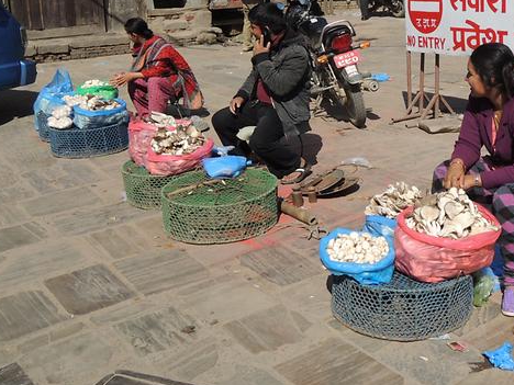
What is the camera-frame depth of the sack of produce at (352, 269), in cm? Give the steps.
Edges: (318, 256), (395, 256)
Actual size parallel to the image plane ~ 36.9 cm
Size in pixels = 395 - 318 = 77 px
Focal length ~ 700 px
Distance from the camera = focal length * actual size / size in pixels = 700 * 36.9 / 77 = 335.5 cm
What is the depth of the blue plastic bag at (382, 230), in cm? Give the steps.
Edges: (363, 226), (394, 232)
Actual size parallel to the image plane ~ 17.1 cm
Size in pixels = sqrt((394 - 363)**2 + (232 - 226)**2) = 32 px
Distance from the camera = focal length * actual size / size in pixels = 700 * 17.1 / 32 = 374.1 cm
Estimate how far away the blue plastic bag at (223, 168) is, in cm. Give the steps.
Edges: (202, 167), (249, 163)
Actual size parallel to the image plane ~ 32.8 cm
Size in pixels = sqrt((249 - 202)**2 + (167 - 163)**2) = 47 px
Distance from the camera = focal length * actual size / size in pixels = 700 * 32.8 / 47 = 488.5 cm
